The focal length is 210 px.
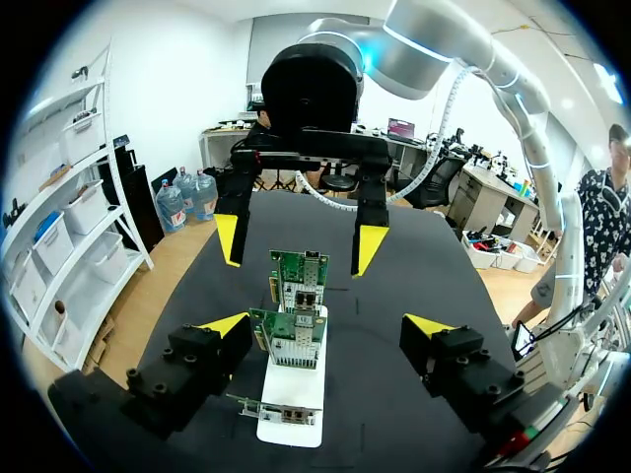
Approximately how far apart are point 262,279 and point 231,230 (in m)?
0.256

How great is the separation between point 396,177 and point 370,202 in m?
1.822

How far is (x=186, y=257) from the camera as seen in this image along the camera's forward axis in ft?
4.538

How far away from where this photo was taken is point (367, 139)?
0.154m

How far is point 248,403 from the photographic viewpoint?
0.356ft

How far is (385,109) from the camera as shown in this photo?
2.345 m

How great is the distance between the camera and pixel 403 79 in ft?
0.603

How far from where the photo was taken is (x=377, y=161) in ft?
0.507

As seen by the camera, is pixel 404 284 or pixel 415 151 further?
pixel 415 151

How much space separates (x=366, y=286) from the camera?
38.9 cm

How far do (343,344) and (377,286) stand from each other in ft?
0.467

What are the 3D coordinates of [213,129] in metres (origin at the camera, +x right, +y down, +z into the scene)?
(-1.469, -1.464, 2.151)

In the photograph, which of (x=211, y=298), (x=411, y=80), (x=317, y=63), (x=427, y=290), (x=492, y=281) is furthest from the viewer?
(x=492, y=281)

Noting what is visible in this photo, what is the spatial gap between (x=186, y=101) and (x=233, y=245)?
2675mm

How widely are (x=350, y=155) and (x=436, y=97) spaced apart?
122.34 inches

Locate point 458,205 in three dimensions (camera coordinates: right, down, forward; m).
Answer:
(1.344, -0.358, 1.757)

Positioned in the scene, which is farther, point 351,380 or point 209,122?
point 209,122

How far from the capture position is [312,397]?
0.696ft

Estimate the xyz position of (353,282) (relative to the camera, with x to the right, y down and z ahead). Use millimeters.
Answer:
(54, 80, 394)

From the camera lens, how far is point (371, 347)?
0.287 m

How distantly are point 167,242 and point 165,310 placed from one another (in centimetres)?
165.5

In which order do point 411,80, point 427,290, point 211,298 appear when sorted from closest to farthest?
point 411,80
point 211,298
point 427,290

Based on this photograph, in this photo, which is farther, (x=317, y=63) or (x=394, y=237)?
(x=394, y=237)
